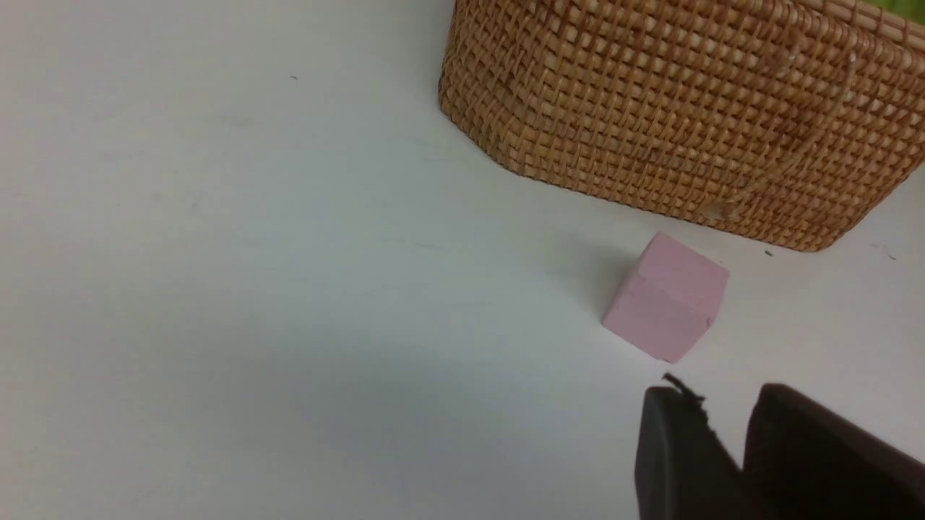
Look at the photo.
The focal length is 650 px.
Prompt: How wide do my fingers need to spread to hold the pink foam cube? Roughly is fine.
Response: 4 centimetres

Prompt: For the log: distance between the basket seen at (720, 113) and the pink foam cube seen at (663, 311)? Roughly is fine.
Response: 11 centimetres

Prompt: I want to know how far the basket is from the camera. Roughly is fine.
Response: 30 centimetres

